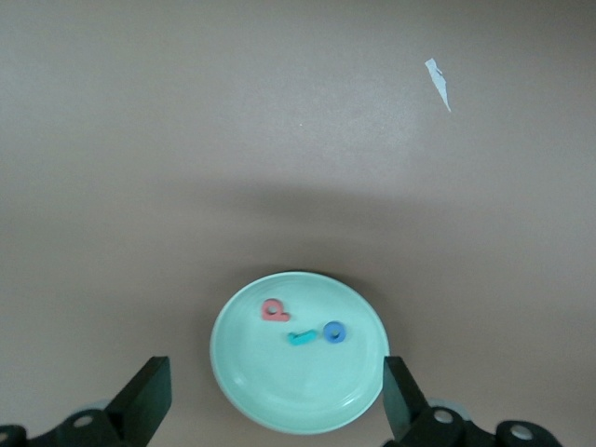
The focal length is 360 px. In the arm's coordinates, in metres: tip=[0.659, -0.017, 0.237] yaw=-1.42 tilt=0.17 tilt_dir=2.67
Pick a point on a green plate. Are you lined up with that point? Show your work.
Green plate: pixel (301, 377)
Where the gripper would land: (313, 234)
Gap right in the picture: about -0.016 m
Gap up in the picture: about -0.175 m
Picture right, in the arm's axes = (cos(yaw), sin(yaw)) = (cos(-1.42), sin(-1.42)) = (0.150, -0.989)
Picture up, in the arm's axes = (-sin(yaw), cos(yaw)) = (0.989, 0.150)
Move = gap right * picture right + gap up * picture up = -0.016 * (0.150, -0.989) + (-0.175) * (0.989, 0.150) = (-0.175, -0.010) m
Target = tip + move = (0.659, -0.017) + (-0.175, -0.010) = (0.484, -0.027) m
Length of the move = sqrt((-0.175)^2 + (-0.010)^2) = 0.175 m
Lined up (within 0.02 m)? 0.175 >= 0.02, so no
